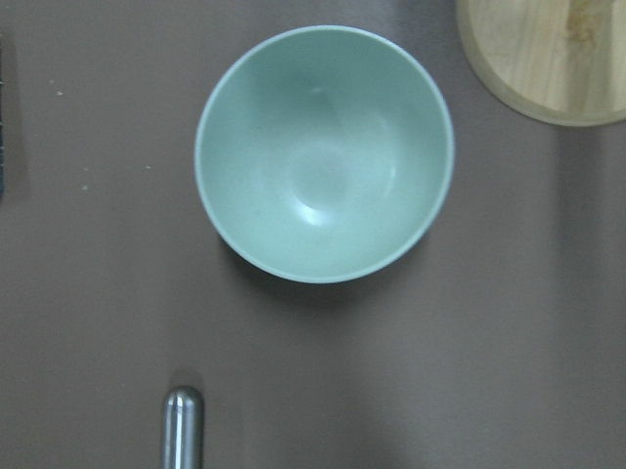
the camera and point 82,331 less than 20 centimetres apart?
Nope.
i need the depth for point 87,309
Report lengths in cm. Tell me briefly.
The distance from the camera to point 87,309 is 30.7 centimetres.
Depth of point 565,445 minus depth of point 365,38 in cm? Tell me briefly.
Along the optical axis, point 565,445 is offset behind point 365,38 by 4.1 centimetres.
